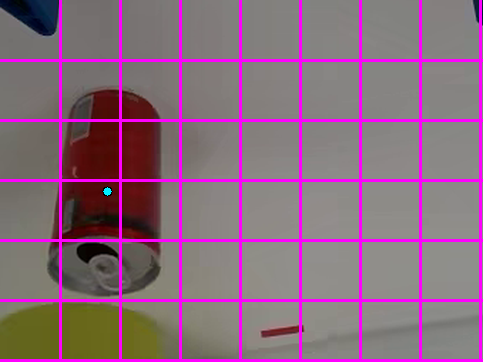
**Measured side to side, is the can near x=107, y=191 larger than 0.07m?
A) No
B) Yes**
A

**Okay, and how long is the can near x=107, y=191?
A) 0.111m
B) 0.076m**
A

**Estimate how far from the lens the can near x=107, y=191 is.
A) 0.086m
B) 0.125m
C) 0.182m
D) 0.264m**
D

